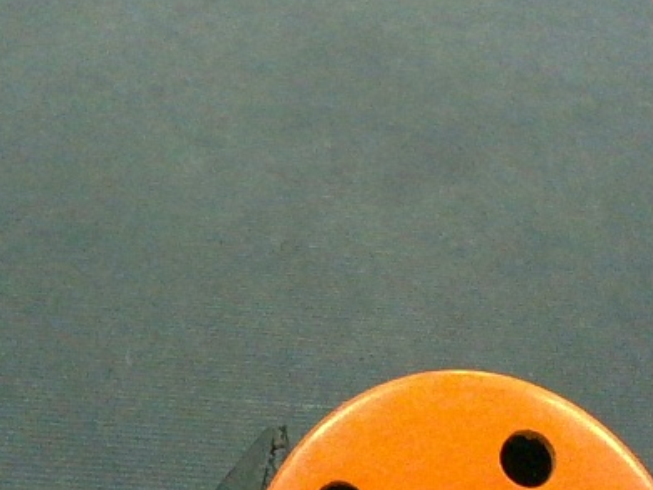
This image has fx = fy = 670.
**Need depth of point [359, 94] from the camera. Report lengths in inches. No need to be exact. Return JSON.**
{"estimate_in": 18}

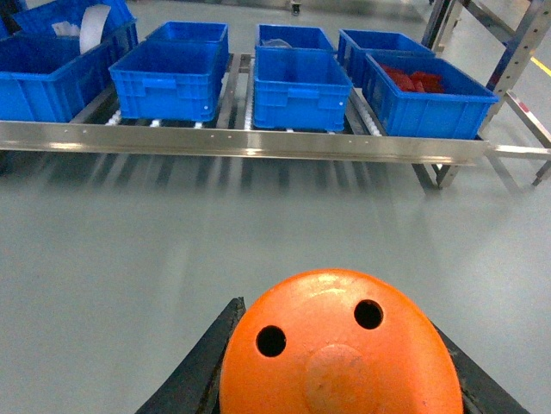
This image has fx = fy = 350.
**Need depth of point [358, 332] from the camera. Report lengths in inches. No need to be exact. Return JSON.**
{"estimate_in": 3}

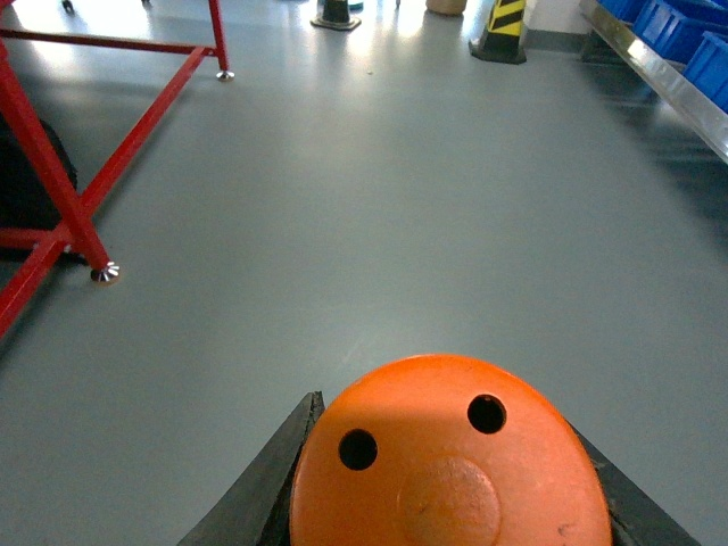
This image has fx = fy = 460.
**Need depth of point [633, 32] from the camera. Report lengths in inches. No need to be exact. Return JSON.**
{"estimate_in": 86}

